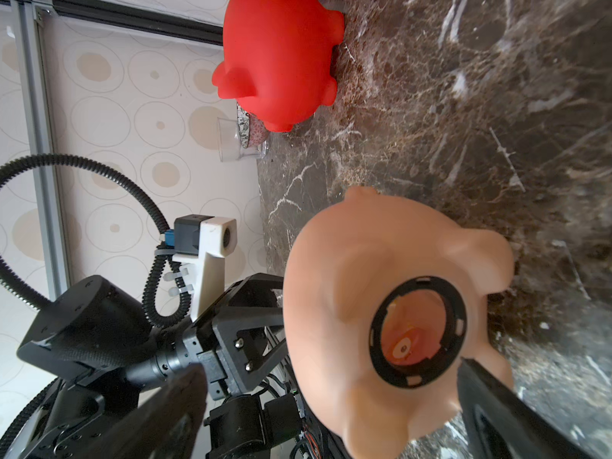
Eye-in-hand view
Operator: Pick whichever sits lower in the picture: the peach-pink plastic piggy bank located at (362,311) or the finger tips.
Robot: the finger tips
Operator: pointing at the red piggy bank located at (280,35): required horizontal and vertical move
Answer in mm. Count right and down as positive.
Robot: -45, -126
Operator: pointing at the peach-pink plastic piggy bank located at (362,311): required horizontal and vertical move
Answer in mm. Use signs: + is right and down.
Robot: +10, -22
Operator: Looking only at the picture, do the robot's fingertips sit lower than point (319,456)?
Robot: no
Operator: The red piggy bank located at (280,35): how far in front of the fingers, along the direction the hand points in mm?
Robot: 197
